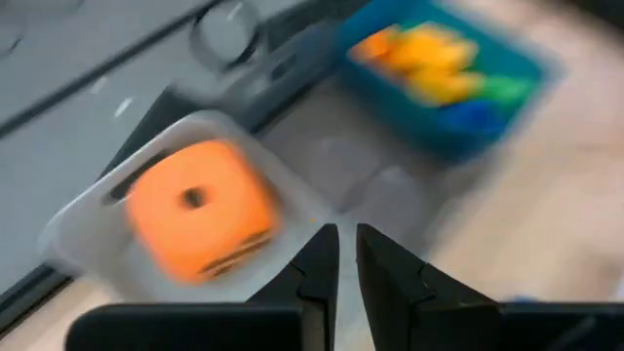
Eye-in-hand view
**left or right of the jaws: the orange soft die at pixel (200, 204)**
left

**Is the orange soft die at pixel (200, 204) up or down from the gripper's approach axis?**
down

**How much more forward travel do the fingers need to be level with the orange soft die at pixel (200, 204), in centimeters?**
9.0

